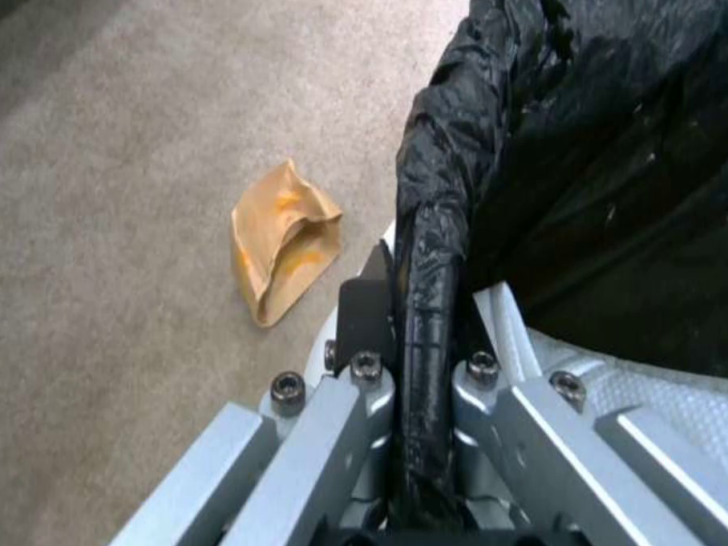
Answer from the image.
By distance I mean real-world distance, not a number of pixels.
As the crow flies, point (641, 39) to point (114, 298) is 53.8 centimeters.
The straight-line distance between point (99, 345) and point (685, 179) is 53.9 centimeters.
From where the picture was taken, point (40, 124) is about 56.4 centimeters away.
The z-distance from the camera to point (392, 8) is 91.2 centimeters.
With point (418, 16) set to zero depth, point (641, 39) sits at -77.2 centimeters.
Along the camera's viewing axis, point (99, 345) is 45.4 centimeters out.
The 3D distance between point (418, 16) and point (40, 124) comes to 75.0 centimeters.
